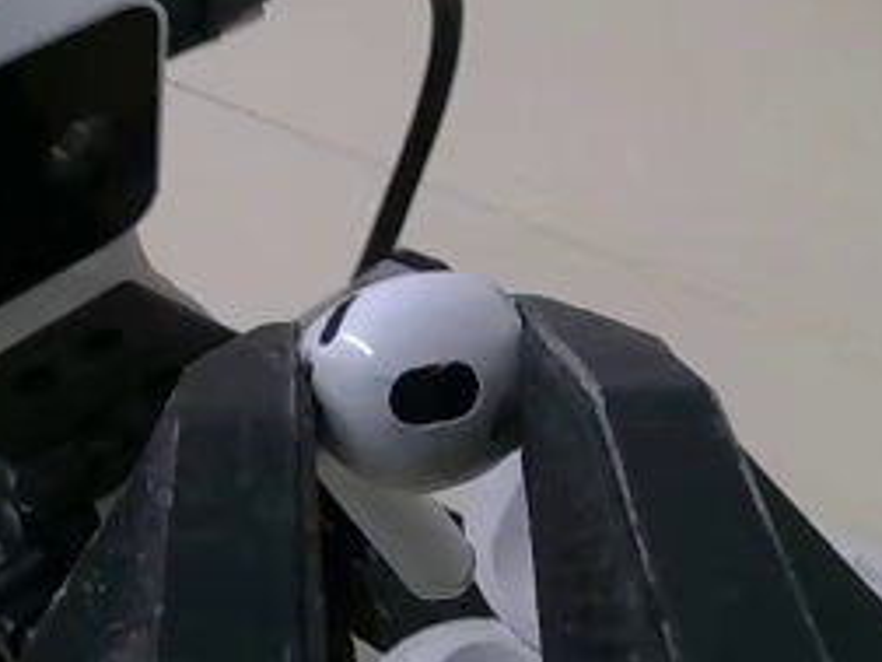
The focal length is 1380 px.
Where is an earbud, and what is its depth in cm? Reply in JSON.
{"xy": [411, 359], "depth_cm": 9.4}
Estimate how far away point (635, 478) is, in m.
0.07
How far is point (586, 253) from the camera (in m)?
0.41
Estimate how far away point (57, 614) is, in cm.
7.1
